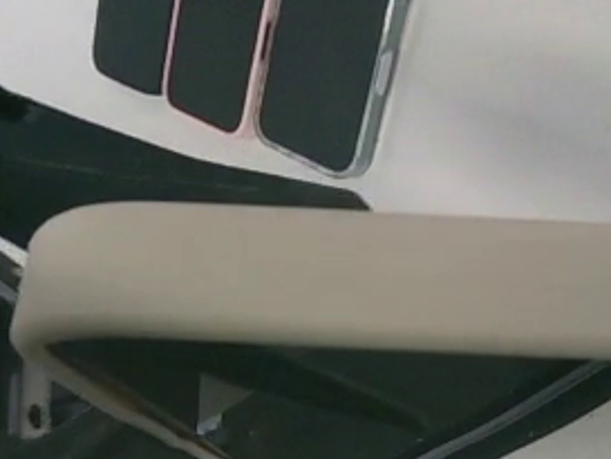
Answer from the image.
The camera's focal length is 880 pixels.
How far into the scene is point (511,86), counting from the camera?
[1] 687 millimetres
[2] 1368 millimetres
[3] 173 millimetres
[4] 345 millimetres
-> [4]
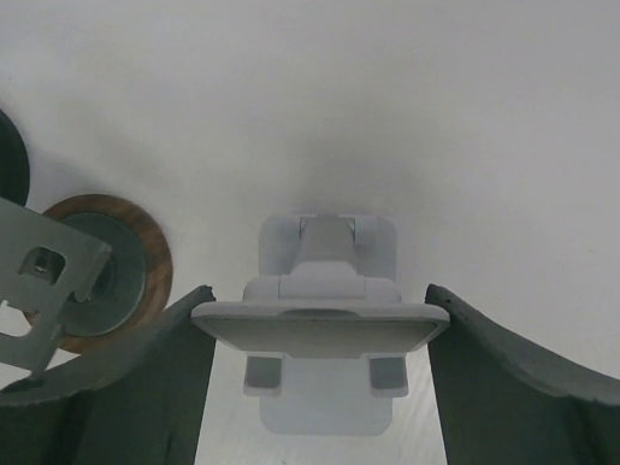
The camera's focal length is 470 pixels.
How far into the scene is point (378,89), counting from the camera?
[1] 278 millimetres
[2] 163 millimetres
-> [1]
